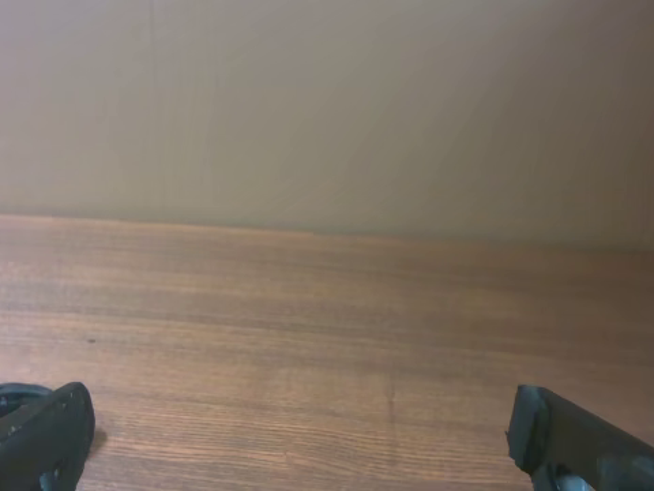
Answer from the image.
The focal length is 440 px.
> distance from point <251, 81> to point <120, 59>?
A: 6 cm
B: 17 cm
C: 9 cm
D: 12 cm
B
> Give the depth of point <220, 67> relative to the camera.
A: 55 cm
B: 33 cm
A
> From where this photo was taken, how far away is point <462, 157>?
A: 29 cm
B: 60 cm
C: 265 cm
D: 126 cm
B
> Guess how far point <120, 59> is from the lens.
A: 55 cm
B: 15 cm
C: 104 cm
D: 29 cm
A
